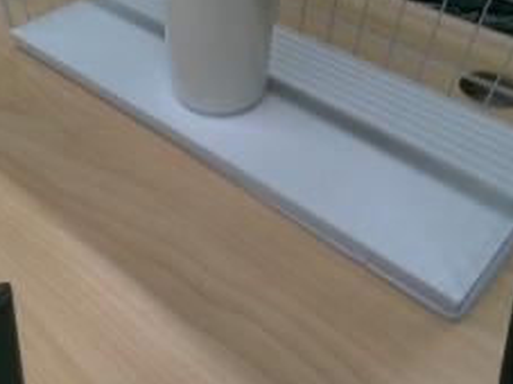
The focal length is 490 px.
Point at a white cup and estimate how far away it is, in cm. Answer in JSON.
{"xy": [218, 23], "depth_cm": 27.0}
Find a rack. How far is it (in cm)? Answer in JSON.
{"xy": [428, 123], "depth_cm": 31.9}
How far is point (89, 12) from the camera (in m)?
0.415
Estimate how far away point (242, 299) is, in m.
0.257
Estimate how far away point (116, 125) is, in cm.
34.4
